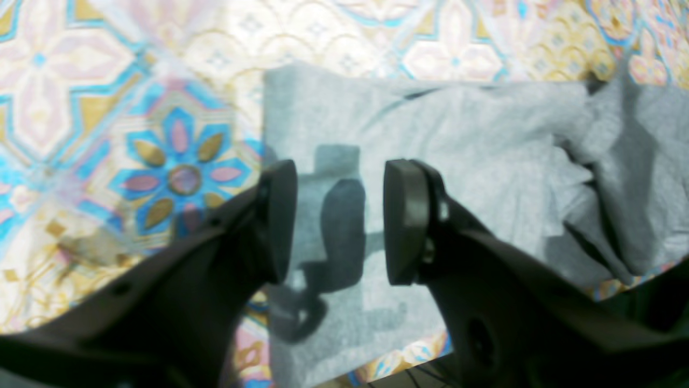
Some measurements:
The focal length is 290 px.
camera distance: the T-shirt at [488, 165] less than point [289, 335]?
No.
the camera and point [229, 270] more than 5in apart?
No.
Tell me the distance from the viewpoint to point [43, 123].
0.140m.
